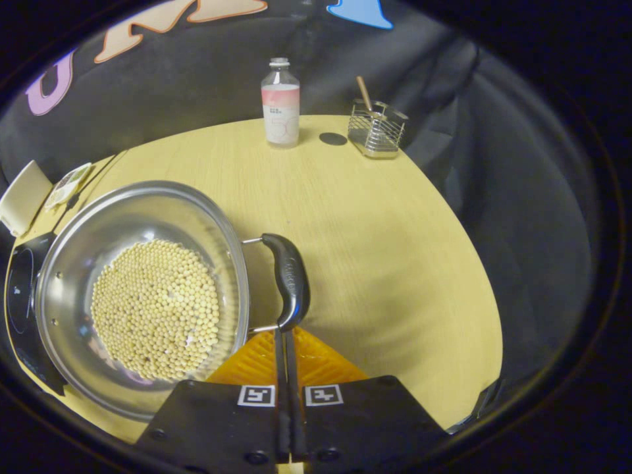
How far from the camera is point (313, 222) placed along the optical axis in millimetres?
256

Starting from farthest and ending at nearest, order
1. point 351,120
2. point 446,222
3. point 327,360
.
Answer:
point 351,120 → point 446,222 → point 327,360

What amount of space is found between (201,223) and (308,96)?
433mm

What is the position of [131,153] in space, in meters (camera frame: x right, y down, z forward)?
(-0.452, -0.254, 0.340)

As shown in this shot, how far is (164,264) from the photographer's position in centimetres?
19.0

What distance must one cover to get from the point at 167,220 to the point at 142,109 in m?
0.39

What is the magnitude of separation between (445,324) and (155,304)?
1.065 ft

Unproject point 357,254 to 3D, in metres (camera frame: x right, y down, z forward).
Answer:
(0.047, 0.022, 0.236)

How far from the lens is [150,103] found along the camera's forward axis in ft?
0.88

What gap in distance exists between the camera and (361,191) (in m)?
0.30

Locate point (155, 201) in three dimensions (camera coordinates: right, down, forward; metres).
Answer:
(-0.170, -0.046, 0.176)

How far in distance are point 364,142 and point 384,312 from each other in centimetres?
30.5

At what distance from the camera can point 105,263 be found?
17.0 centimetres

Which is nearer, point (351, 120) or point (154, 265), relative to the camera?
point (154, 265)

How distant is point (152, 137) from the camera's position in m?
0.36

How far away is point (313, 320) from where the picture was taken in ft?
0.61

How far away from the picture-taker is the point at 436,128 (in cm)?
50.6

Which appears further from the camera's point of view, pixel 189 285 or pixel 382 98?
pixel 382 98

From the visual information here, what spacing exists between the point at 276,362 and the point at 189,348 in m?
0.12

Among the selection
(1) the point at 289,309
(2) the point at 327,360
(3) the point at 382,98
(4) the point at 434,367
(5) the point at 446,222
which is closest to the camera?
(2) the point at 327,360

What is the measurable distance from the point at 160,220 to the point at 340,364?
0.24 metres

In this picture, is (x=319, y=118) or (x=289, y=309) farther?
(x=319, y=118)

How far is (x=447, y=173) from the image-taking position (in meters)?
0.64
